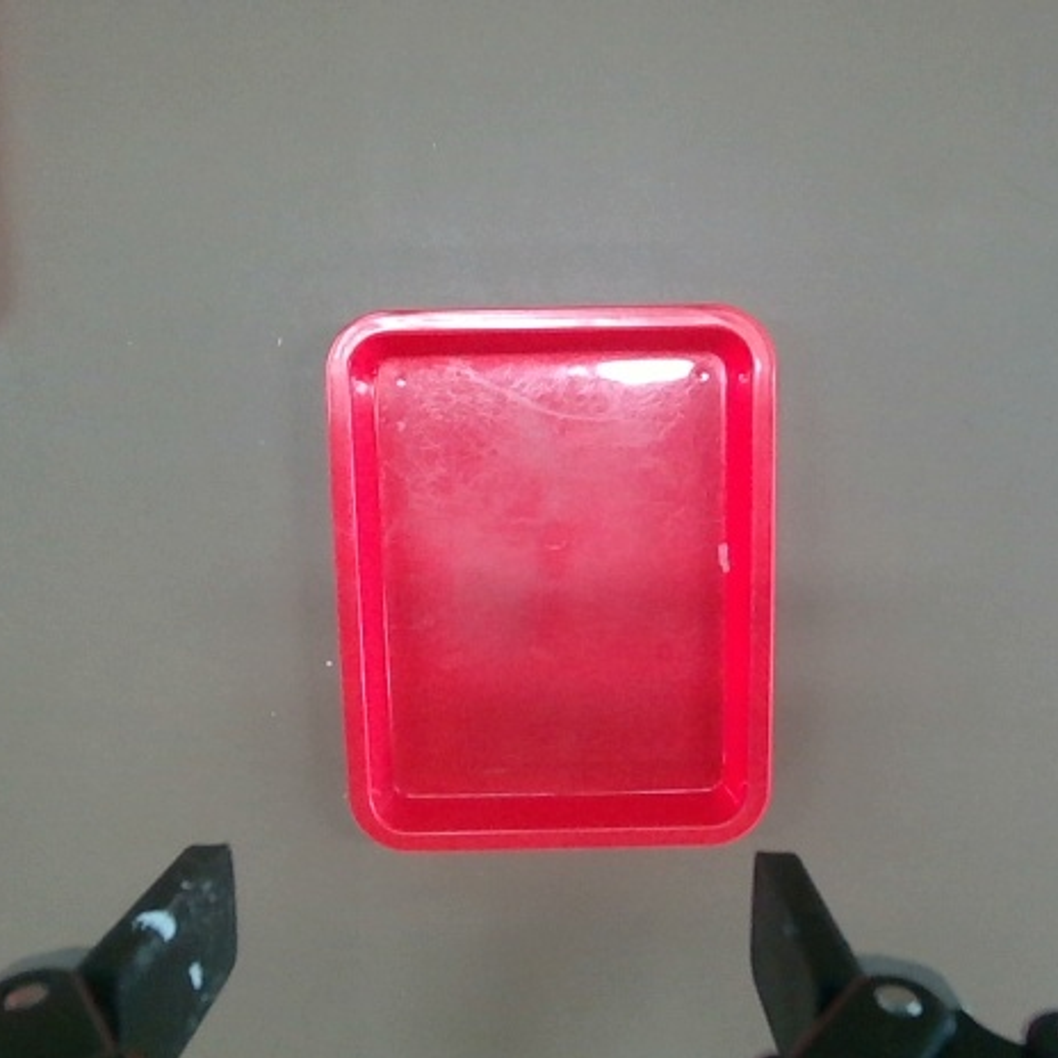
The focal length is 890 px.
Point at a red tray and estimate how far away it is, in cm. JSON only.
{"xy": [552, 477], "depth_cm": 55.5}
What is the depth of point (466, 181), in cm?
53.2
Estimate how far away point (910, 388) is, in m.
0.548
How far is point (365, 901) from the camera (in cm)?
59.2
